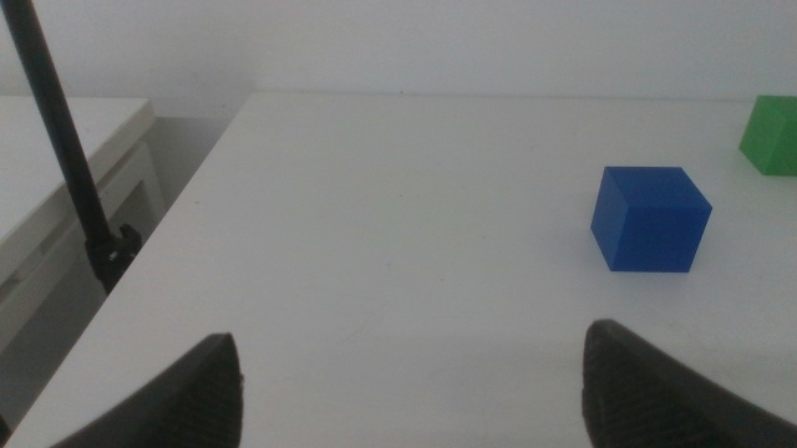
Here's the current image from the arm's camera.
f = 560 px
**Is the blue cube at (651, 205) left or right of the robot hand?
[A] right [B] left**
A

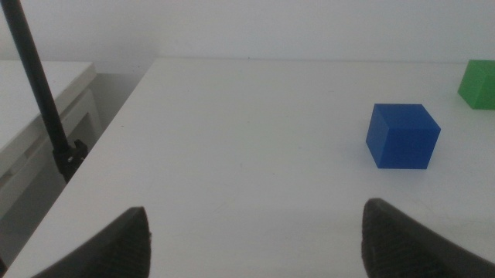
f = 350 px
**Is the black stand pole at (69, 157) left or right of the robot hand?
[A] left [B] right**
A

